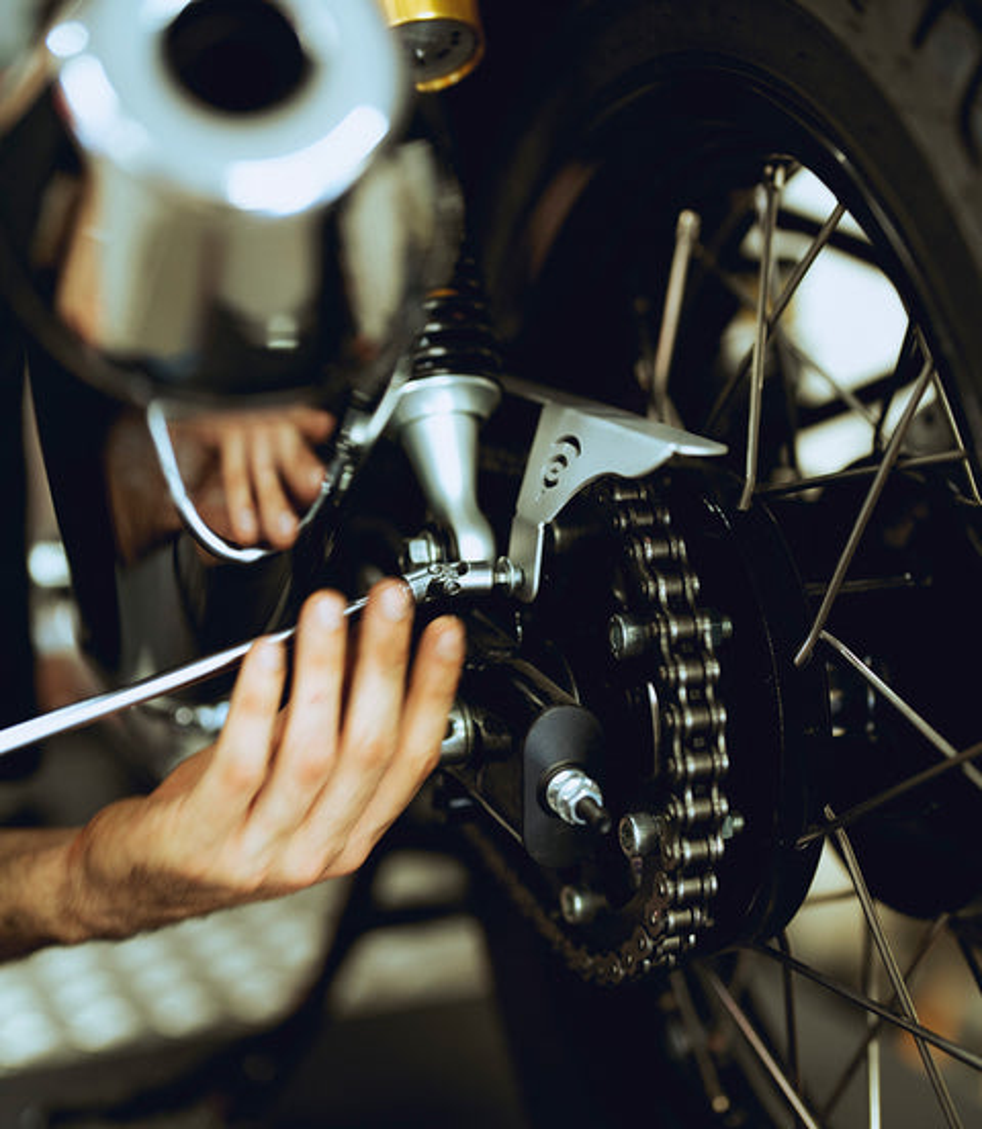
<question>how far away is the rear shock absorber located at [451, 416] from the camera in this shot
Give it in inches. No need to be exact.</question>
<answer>24</answer>
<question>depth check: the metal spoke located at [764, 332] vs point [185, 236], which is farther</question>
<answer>metal spoke located at [764, 332]</answer>
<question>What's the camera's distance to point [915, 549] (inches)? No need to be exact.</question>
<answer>25</answer>
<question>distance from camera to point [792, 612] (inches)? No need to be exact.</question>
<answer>22</answer>
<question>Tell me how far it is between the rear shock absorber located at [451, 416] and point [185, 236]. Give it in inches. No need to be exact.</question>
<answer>8</answer>
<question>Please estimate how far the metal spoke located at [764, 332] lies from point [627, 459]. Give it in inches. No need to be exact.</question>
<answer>4</answer>
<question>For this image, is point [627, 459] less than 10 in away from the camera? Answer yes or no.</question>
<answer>no</answer>
